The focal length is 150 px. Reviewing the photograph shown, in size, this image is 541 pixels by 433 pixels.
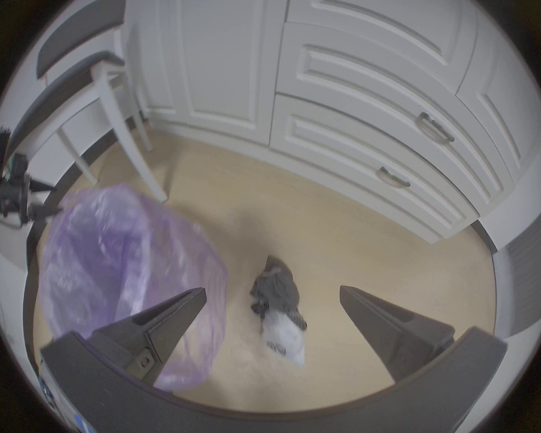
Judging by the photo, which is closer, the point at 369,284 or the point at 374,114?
the point at 374,114

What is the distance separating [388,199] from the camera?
399mm

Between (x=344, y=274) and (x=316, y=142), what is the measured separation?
380 millimetres

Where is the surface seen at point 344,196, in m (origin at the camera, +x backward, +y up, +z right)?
(-0.495, 0.077, 0.272)

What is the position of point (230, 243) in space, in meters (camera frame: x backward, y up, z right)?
(-0.370, -0.068, -0.102)

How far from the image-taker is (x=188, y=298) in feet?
0.230

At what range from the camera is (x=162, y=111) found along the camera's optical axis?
493 millimetres

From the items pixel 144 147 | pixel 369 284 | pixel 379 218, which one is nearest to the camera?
pixel 369 284

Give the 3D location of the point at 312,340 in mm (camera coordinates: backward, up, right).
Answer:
(-264, -282, 98)

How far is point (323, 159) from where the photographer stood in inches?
16.37

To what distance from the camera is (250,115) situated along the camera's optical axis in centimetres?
39.6

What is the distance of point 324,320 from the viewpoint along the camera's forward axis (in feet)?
0.952

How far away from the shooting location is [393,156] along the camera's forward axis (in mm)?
297

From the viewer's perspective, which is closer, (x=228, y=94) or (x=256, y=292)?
(x=256, y=292)

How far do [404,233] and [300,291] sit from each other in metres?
0.481

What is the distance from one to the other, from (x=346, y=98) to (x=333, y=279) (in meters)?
0.444

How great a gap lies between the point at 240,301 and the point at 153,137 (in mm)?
904

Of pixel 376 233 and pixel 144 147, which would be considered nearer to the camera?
pixel 376 233

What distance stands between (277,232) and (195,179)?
340mm

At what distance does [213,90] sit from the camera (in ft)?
1.174

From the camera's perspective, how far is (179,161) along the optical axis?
0.511 m

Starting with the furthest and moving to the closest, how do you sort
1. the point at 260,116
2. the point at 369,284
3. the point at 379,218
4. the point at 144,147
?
the point at 144,147
the point at 379,218
the point at 260,116
the point at 369,284

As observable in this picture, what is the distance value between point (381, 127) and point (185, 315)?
457 mm
